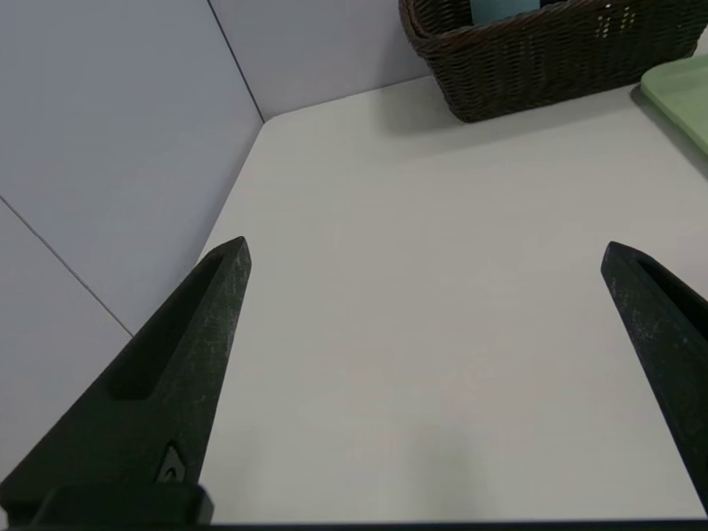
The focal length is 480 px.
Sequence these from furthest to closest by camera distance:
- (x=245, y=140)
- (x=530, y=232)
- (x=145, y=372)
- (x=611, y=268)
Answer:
(x=245, y=140)
(x=530, y=232)
(x=611, y=268)
(x=145, y=372)

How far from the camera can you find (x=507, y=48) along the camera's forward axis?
406 mm

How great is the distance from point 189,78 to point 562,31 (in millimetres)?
371

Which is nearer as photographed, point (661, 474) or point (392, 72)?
point (661, 474)

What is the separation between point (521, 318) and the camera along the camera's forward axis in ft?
0.91

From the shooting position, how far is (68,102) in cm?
34.9

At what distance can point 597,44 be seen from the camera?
40.6 centimetres

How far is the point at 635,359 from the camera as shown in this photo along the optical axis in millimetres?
234

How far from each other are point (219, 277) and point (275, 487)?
18.4cm

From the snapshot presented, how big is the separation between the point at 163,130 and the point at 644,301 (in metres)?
0.45

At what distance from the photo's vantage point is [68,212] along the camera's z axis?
334 millimetres

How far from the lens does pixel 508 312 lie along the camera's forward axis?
28.5 centimetres

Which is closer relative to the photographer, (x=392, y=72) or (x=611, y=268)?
(x=611, y=268)

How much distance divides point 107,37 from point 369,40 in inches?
12.20

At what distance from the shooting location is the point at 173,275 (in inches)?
17.09

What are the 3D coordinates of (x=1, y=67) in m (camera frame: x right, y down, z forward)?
(-0.213, -0.120, 0.305)

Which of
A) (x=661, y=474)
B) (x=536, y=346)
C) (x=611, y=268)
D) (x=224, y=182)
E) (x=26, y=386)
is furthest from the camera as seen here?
(x=224, y=182)

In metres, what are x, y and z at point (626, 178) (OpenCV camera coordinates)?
(0.205, -0.065, 0.340)

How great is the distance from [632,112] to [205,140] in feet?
1.39

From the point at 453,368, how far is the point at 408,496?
7.5 centimetres

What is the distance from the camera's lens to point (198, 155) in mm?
504

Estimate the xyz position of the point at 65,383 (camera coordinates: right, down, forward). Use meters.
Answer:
(-0.178, 0.073, 0.307)

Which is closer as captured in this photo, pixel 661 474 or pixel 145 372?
pixel 145 372
